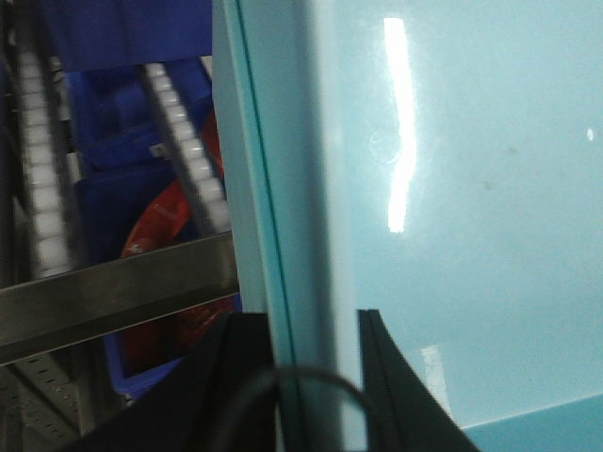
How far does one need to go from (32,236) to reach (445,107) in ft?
1.35

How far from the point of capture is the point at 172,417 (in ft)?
0.23

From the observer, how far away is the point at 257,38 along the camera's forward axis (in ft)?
0.32

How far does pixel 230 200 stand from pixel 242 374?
14.7cm

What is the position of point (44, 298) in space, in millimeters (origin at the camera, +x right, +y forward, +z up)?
(-203, 389, -77)

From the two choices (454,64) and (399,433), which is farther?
(454,64)

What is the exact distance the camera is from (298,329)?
8.6 cm

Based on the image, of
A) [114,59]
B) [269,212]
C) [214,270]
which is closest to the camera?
[269,212]

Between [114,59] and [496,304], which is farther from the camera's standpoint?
[114,59]

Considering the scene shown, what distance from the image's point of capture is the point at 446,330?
0.614 feet

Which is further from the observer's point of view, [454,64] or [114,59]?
[114,59]

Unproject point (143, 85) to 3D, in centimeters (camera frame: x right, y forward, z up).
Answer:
(-22.0, 70.4, 18.1)

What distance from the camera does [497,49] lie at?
0.20 metres

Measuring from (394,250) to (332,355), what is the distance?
0.10m

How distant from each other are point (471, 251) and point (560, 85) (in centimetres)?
9.0

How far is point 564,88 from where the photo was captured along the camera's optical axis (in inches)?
8.28

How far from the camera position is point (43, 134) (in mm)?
563

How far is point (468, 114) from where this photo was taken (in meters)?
0.19

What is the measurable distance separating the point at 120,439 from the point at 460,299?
15.4cm

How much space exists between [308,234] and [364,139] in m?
0.09

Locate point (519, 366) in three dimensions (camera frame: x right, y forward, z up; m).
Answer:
(0.099, 0.200, -0.069)

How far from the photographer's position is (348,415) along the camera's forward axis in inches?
3.13

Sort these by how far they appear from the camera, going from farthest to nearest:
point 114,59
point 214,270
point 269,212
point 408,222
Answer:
point 114,59
point 214,270
point 408,222
point 269,212
